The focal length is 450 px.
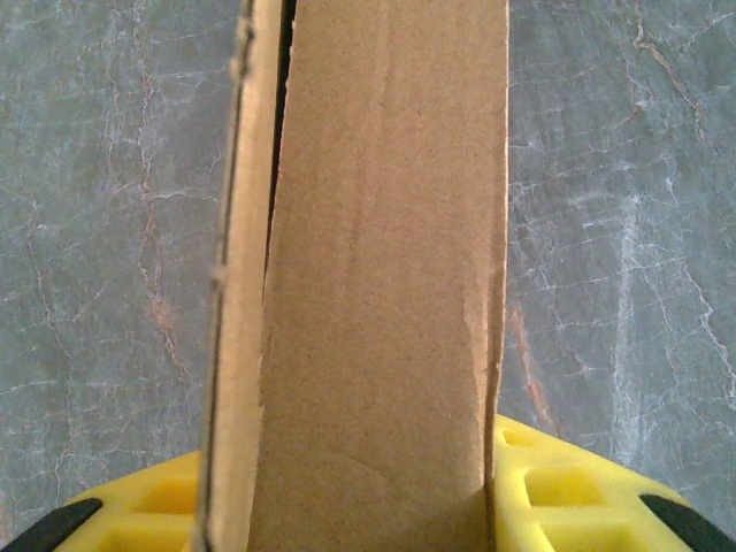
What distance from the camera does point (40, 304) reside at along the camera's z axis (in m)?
0.22

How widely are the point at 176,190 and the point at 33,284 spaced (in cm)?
8.6

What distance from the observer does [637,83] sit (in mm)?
227

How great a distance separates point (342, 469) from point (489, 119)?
2.45 inches

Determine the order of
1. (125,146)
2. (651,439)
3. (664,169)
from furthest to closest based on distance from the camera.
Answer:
1. (125,146)
2. (664,169)
3. (651,439)

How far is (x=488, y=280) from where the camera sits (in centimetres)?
7.3

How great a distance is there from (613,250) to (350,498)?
0.632ft

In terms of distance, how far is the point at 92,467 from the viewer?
0.677 ft

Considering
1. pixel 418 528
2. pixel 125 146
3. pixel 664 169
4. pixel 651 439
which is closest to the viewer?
pixel 418 528

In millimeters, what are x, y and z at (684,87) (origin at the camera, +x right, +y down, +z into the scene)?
(162, -95, 225)

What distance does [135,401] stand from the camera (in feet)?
0.69

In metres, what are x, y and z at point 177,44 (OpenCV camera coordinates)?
(-0.103, -0.130, 0.250)

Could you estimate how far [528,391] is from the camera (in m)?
0.20

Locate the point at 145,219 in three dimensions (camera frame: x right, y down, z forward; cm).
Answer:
(-11.1, -3.0, 23.0)

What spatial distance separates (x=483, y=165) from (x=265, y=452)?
0.06 meters

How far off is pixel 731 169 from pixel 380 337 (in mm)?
234

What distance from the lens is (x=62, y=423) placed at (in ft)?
0.69

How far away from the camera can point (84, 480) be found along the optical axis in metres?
0.20

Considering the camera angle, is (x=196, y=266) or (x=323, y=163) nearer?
(x=323, y=163)

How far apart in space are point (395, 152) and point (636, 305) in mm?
180

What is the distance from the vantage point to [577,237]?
21.3 cm

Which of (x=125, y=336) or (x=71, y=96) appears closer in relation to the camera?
(x=125, y=336)
